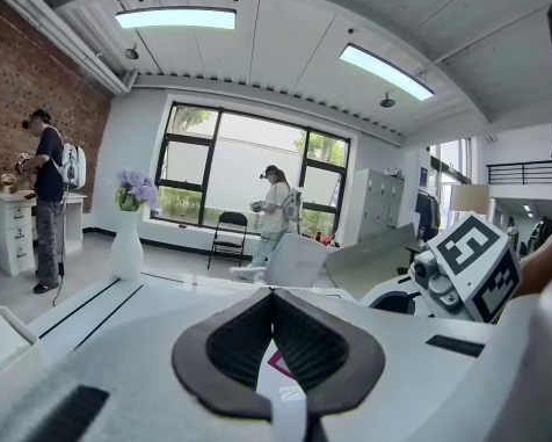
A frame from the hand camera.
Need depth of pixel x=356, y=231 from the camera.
2.848 m
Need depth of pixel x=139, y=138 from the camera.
2.248 m
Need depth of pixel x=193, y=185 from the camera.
2.833 m
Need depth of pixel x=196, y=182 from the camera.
2.850 m
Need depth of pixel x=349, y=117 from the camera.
2.794 m
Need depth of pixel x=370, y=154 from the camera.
3.145 m
